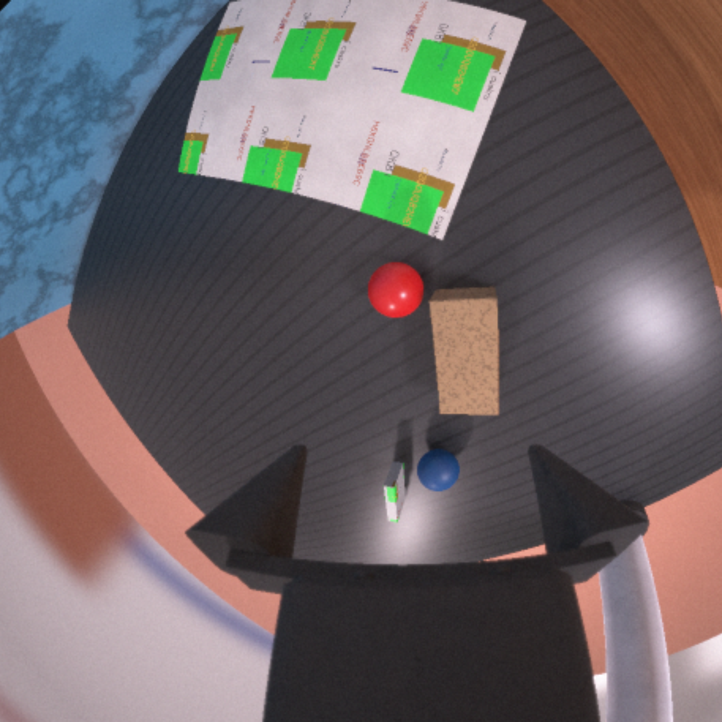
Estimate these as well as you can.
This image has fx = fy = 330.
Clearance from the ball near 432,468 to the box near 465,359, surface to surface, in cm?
6
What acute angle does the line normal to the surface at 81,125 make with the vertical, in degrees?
90
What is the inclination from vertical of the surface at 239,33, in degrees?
90
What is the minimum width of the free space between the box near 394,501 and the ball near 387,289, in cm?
17
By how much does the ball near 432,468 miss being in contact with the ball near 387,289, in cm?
14
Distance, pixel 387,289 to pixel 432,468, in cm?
17
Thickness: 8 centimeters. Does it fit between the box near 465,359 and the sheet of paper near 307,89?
No
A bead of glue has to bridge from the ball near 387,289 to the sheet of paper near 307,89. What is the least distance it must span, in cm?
3
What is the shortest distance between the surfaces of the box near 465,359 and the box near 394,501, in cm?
10
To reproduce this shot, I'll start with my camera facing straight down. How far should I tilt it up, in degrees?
32
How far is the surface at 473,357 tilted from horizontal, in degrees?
0
